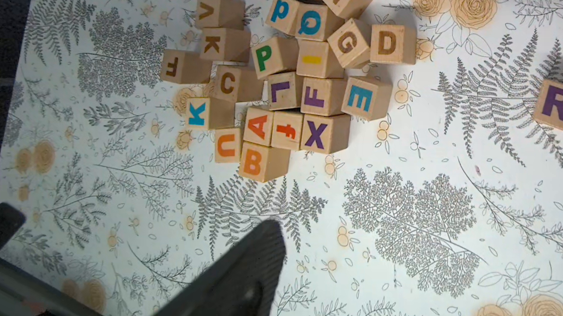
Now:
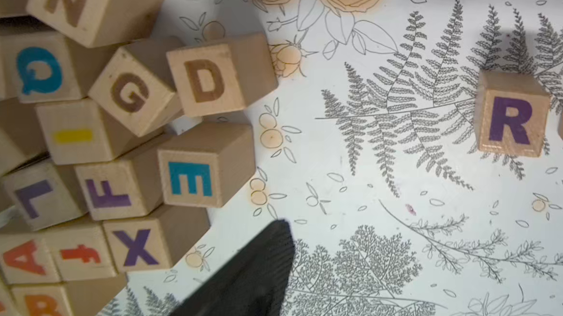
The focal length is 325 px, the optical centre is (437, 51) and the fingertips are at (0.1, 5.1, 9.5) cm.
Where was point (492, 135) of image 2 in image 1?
[544, 110]
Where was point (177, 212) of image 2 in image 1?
[343, 120]
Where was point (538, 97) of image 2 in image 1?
out of view
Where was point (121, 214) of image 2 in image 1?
[316, 112]
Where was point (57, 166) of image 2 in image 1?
[296, 75]
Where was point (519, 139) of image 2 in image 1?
[562, 117]
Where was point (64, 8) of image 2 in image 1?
out of view
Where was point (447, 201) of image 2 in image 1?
[504, 171]
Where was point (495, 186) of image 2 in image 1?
[542, 168]
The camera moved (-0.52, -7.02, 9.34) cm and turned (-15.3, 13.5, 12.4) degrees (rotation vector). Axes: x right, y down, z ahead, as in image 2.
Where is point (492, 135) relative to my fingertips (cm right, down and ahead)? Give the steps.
Same point in image 1: (544, 110)
Lens distortion: small
With the camera's turn undone = (544, 110) rotated by (15.3, -13.5, -12.4) degrees = (464, 7)
Parallax in y = 7 - 135 = -128 px
Pixels from centre = 7 - 51 = -44 px
Depth = (focal length * move down - pixels from centre * move ahead) / parallax = (325 * (-7.02) - (-44) * 9.34) / (-128) = (-2281.5 - (-410.96)) / (-128) = -1870.54 / (-128) = 14.6 cm
Right of the camera ≈ 2.5 cm
Down from the camera ≈ 3.5 cm
Offset = (right, down, depth) - fingertips = (2.5, 3.5, 14.6) - (0.1, 5.1, 9.5) = (2.4, -1.6, 5.1) cm
Between the fingers? no
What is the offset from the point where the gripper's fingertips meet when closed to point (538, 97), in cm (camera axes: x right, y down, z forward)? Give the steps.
Same point in image 1: out of view, so can't triangulate
Depth by eye ≈ 14.3 cm
Right of the camera = (x - centre x) * depth / focal length = (538 - 437) * 14.3 / 325 = 4.4 cm
Down from the camera = (y - centre y) * depth / focal length = (97 - 51) * 14.3 / 325 = 2.0 cm
Offset = (right, down, depth) - fingertips = (4.4, 2.0, 14.3) - (0.1, 5.1, 9.5) = (4.3, -3.1, 4.8) cm
Between the fingers? no
